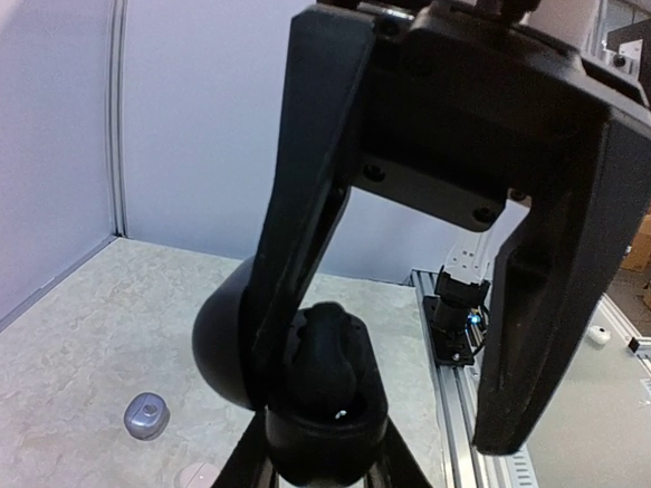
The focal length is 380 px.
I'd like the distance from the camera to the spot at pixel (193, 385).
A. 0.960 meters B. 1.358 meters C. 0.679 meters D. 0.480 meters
D.
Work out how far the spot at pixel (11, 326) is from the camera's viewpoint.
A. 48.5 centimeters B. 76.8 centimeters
A.
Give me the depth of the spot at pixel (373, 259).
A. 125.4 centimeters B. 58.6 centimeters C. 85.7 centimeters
C.
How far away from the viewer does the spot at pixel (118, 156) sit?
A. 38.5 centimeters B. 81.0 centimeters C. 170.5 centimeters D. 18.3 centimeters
B.
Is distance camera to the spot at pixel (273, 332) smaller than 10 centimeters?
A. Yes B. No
A.
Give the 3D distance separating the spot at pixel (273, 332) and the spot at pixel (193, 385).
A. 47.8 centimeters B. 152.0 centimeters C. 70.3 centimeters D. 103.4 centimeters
A.
